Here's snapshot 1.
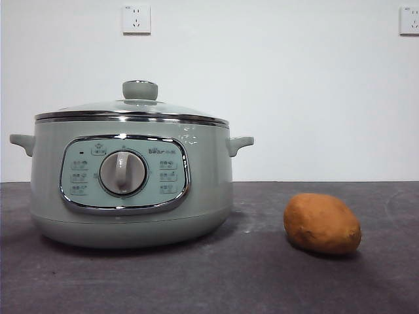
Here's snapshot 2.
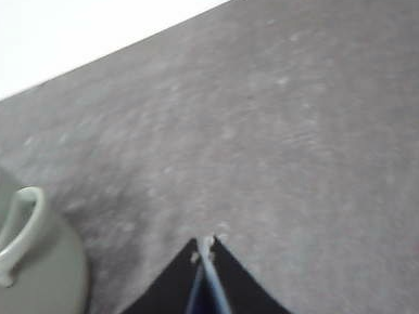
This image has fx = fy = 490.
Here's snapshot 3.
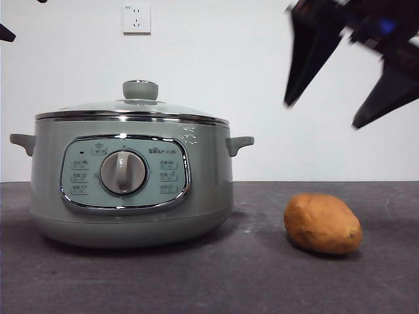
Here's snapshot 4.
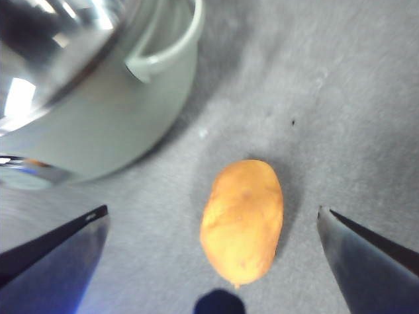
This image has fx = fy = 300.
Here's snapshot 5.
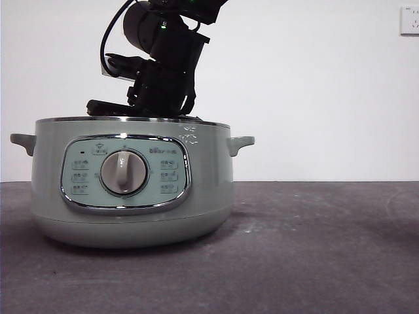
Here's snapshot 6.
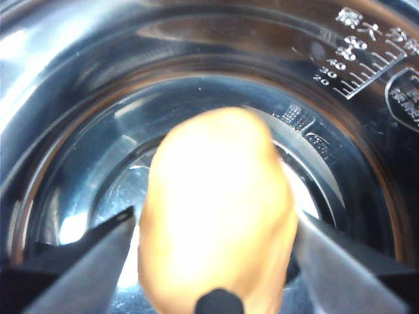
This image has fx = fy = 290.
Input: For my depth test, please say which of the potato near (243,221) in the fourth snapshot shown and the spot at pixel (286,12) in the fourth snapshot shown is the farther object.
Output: The spot at pixel (286,12) in the fourth snapshot shown.
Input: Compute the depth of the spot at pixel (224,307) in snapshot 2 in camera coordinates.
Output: 9.1 cm.
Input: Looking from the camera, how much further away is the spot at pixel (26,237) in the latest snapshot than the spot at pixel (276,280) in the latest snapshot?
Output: 4.2 cm.
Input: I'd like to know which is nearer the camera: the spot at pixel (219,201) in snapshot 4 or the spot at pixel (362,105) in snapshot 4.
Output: The spot at pixel (219,201) in snapshot 4.
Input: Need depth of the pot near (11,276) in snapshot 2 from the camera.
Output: 32.7 cm.
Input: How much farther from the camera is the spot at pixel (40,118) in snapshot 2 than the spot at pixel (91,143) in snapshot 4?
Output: 55.7 cm.
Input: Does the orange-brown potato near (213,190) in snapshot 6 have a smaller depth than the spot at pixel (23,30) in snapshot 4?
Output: Yes.
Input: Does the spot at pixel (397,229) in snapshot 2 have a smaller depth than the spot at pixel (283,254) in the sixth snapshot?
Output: No.
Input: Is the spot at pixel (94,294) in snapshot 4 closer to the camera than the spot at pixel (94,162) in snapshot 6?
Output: No.
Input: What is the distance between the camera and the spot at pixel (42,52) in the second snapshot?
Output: 86.3 cm.
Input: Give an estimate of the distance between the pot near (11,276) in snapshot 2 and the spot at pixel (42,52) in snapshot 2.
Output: 62.0 cm.
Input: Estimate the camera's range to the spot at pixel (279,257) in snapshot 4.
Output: 25.3 cm.
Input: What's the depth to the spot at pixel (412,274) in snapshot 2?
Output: 30.6 cm.
